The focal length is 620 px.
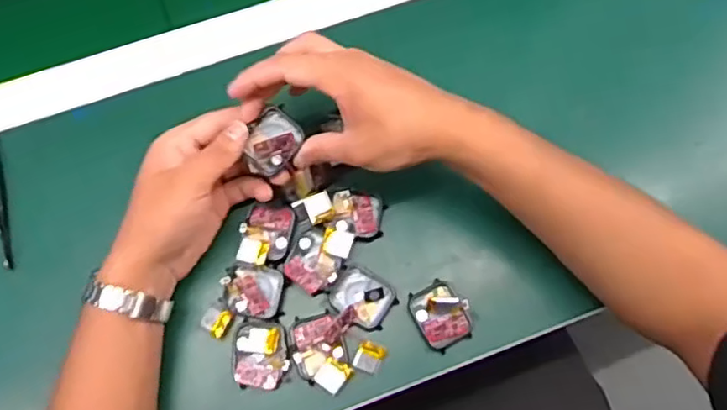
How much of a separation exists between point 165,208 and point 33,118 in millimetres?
195

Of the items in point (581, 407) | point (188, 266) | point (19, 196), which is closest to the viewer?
point (188, 266)

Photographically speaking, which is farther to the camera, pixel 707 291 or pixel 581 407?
pixel 581 407

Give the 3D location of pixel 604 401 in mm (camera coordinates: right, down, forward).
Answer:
(264, 215, 678)

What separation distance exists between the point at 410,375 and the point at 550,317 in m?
0.112

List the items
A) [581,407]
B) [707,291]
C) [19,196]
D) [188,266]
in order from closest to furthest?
1. [707,291]
2. [188,266]
3. [19,196]
4. [581,407]

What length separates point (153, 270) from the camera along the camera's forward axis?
404 mm

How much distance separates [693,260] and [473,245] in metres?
0.152

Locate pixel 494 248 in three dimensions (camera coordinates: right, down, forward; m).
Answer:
(0.100, 0.033, 0.473)

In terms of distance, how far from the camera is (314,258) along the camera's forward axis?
1.507ft

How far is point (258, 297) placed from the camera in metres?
0.454

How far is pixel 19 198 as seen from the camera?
0.500m

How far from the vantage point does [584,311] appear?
1.478 ft

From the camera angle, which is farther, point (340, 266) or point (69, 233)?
point (69, 233)

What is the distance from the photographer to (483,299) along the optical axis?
465mm

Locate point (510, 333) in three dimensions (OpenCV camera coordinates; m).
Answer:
(0.109, 0.095, 0.457)

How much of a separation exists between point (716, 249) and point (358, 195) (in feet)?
0.803

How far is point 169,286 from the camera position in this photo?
0.426 metres

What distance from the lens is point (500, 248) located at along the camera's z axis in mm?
473

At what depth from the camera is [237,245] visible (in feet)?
1.521

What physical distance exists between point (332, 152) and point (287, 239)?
85mm

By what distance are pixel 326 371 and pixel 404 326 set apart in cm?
6.6
